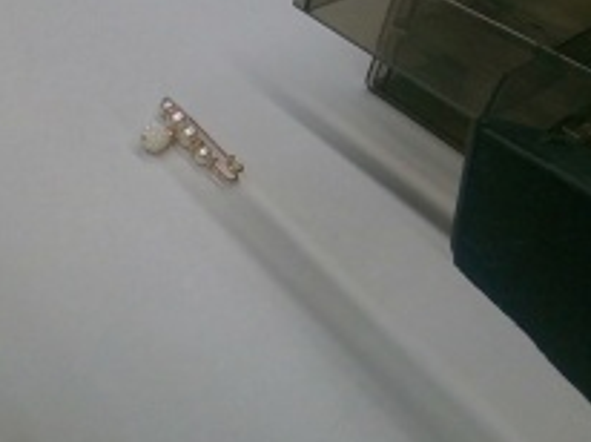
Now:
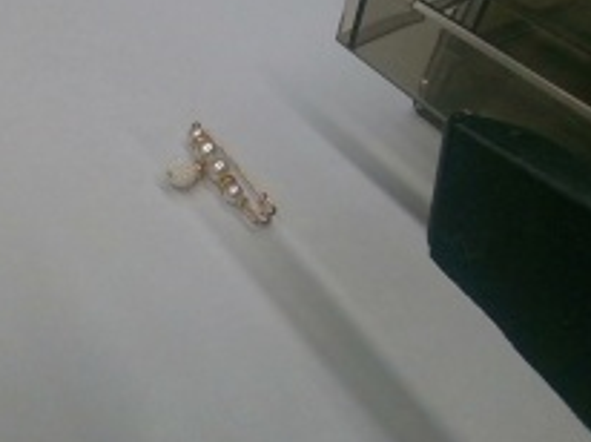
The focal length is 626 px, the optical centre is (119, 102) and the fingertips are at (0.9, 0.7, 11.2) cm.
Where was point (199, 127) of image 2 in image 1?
[170, 100]
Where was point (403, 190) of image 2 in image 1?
[359, 154]
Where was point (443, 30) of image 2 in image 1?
out of view
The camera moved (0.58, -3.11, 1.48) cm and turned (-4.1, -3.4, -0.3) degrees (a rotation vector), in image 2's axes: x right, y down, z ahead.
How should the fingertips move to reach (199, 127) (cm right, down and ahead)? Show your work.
Same point in image 1: (170, 100)
Lens distortion: small
Without the rotation = (170, 100) rotated by (4.1, 3.4, 0.3) degrees = (208, 55)
Shift in y = 55 - 127 = -72 px
Pixels from centre = 55 - 102 = -47 px
Depth = (focal length * move down - pixels from centre * move ahead) / shift = (626 * (-3.11) - (-47) * 1.48) / (-72) = (-1946.86 - (-69.56)) / (-72) = -1877.3 / (-72) = 26.1 cm
Right of the camera = (x - centre x) * depth / focal length = (199 - 119) * 26.1 / 626 = 3.3 cm
Down from the camera = (y - centre y) * depth / focal length = (127 - 102) * 26.1 / 626 = 1.0 cm
From the fingertips = (right, down, depth) - fingertips = (3.3, 1.0, 26.1) - (0.9, 0.7, 11.2) = (2.4, 0.3, 14.9) cm
Is that point where the fingertips would close? no
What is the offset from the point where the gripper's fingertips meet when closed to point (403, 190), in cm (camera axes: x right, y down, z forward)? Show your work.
Same point in image 1: (359, 154)
Lens distortion: small
Without the rotation = (359, 154) rotated by (4.1, 3.4, 0.3) degrees = (402, 111)
Shift in y = 111 - 190 = -79 px
Pixels from centre = 111 - 102 = 9 px
Depth = (focal length * move down - pixels from centre * move ahead) / shift = (626 * (-3.11) - 9 * 1.48) / (-79) = (-1946.86 - 13.32) / (-79) = -1960.18 / (-79) = 24.8 cm
Right of the camera = (x - centre x) * depth / focal length = (403 - 119) * 24.8 / 626 = 11.3 cm
Down from the camera = (y - centre y) * depth / focal length = (190 - 102) * 24.8 / 626 = 3.5 cm
From the fingertips = (right, down, depth) - fingertips = (11.3, 3.5, 24.8) - (0.9, 0.7, 11.2) = (10.4, 2.8, 13.6) cm
Is that point where the fingertips would close? no
